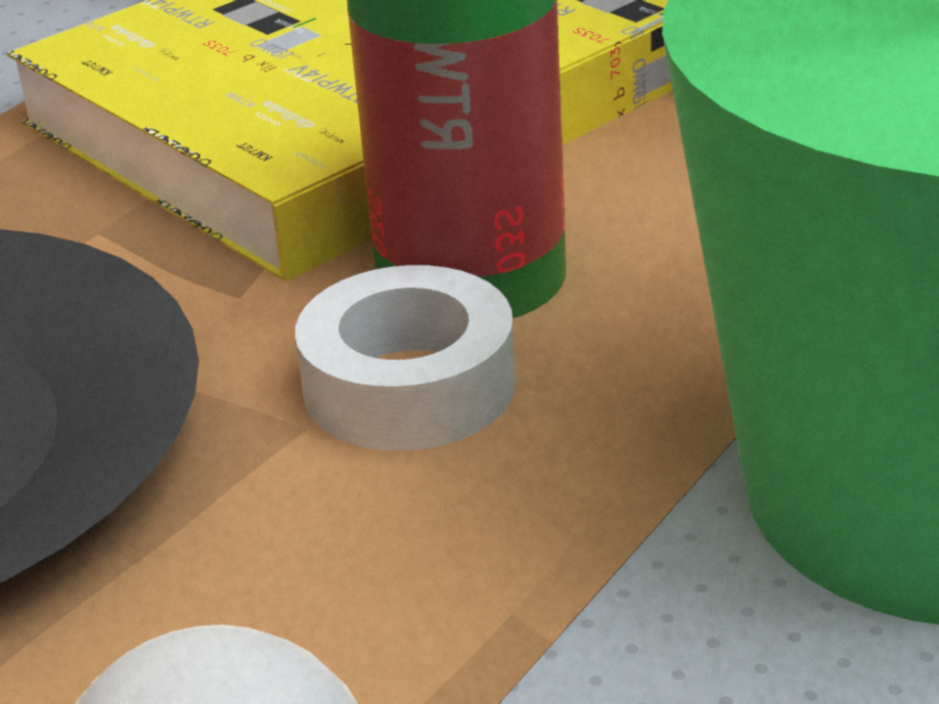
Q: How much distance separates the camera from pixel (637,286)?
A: 48.4 cm
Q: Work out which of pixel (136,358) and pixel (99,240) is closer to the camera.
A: pixel (136,358)
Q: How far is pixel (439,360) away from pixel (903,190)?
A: 15.3 cm
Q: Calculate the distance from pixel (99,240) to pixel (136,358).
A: 8.6 cm
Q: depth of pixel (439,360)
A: 42.7 cm
